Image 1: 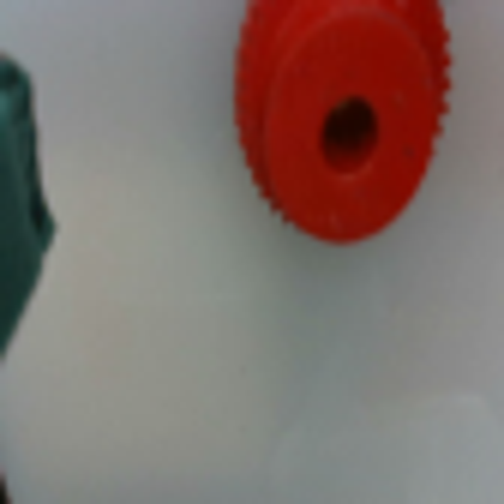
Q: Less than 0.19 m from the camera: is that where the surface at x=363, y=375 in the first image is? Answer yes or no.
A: no
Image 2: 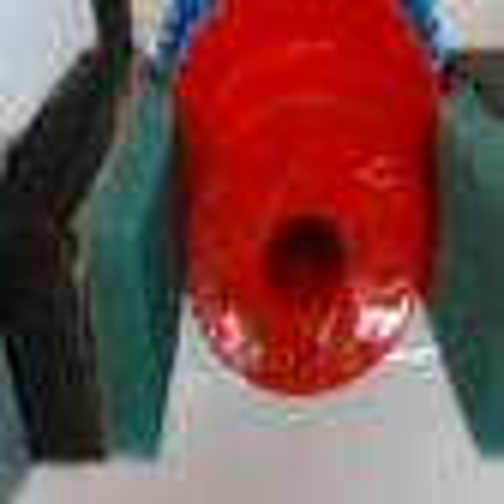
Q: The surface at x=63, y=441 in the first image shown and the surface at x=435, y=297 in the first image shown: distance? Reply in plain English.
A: Just about 0.431 m.
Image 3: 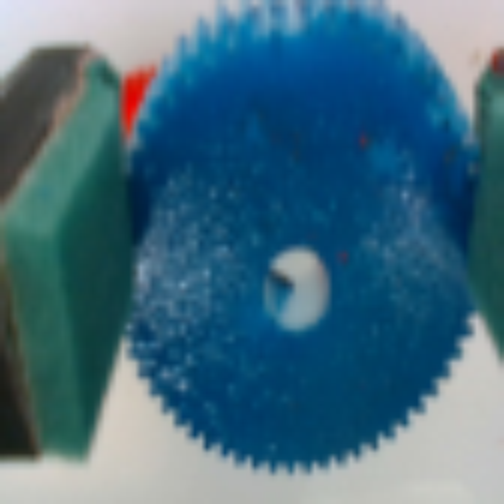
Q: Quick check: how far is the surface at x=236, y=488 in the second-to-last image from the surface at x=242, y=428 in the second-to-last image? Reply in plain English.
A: Approximately 0.080 m.
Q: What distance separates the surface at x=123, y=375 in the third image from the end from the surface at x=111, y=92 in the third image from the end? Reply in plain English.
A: About 0.272 m apart.
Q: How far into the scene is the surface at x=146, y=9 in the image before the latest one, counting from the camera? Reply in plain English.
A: The surface at x=146, y=9 in the image before the latest one sits about 0.311 m away.
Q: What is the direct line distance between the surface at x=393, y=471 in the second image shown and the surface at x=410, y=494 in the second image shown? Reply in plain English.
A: Just about 0.040 m.
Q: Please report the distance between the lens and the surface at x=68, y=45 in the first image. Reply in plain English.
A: Maybe 0.336 m.
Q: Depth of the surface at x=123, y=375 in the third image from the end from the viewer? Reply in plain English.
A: 0.437 m from the camera.
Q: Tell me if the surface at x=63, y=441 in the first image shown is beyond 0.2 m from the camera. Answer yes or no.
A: yes
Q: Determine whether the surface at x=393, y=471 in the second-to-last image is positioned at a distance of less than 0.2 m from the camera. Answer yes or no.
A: no
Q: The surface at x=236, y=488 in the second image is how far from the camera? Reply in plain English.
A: I'd estimate 0.438 m.
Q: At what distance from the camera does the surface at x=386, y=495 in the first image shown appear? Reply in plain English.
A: That's 0.483 m.
